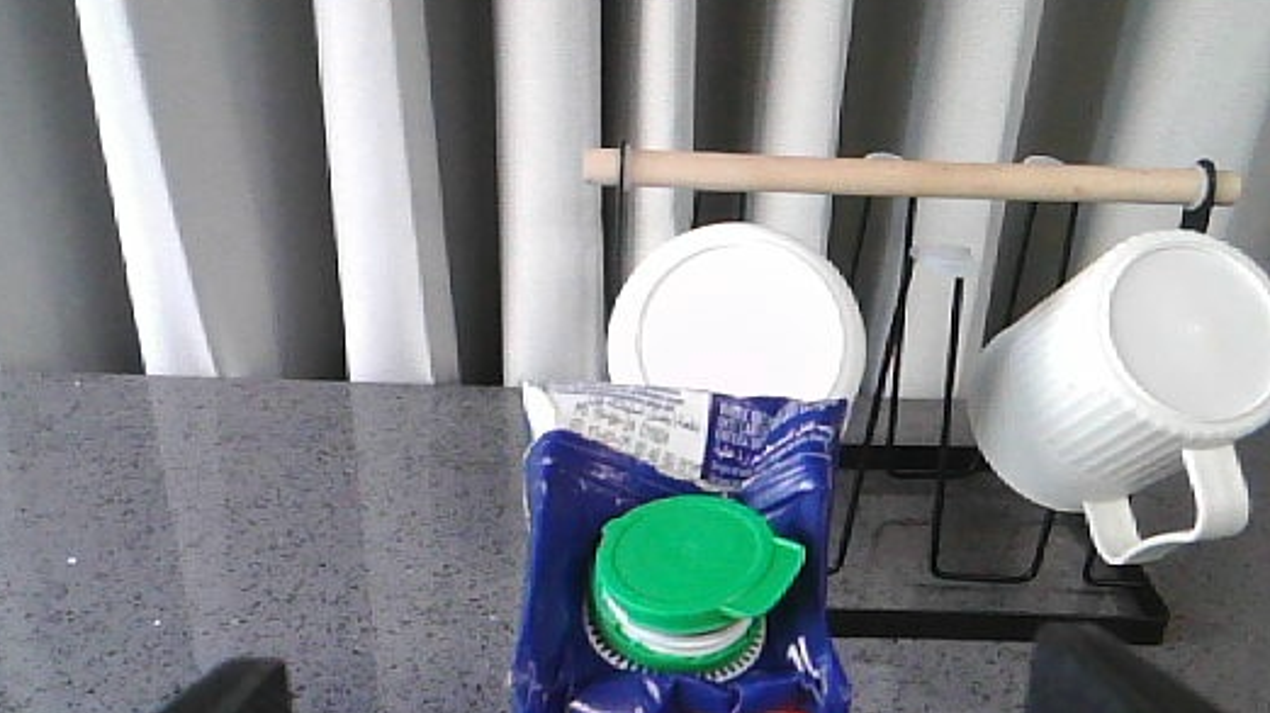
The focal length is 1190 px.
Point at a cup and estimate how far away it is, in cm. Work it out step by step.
Position in the image: (1161, 358)
Endpoints: (1064, 287), (1245, 522)
Size in pixels = √((1245 − 1064)² + (522 − 287)²) = 297 px
Real size ≈ 9.6 cm
Depth = focal length × real size ÷ size in pixels = 1190 × 9.6 ÷ 297 = 38.5 cm
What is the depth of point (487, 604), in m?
0.483
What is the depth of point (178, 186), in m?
0.575
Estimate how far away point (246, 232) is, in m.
0.606
